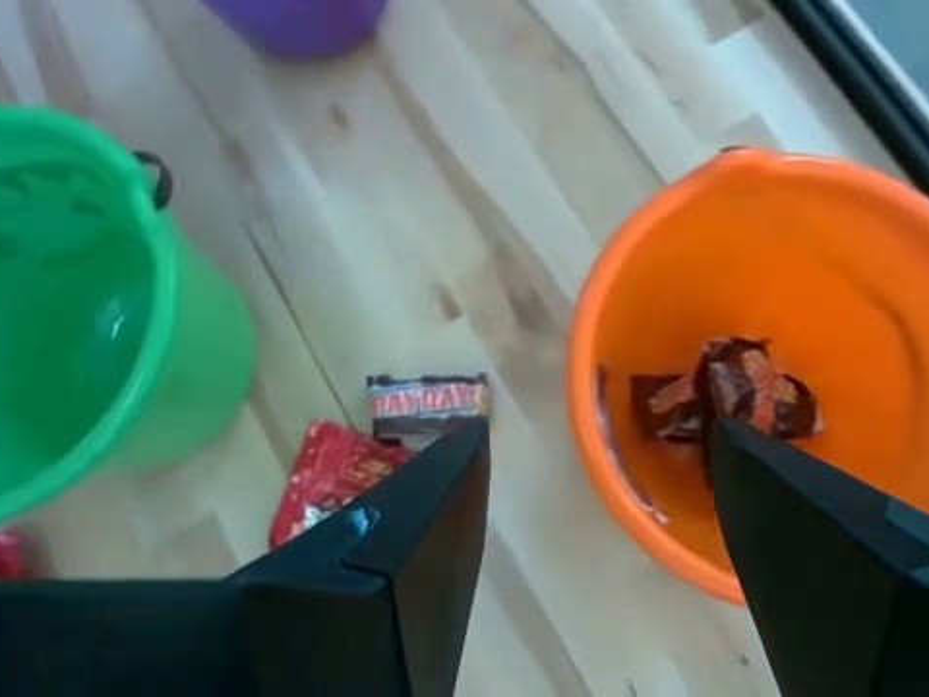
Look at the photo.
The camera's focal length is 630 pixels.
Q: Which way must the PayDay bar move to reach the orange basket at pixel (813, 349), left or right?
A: right
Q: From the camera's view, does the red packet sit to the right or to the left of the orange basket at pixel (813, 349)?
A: left
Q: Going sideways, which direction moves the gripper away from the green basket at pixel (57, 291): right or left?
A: right
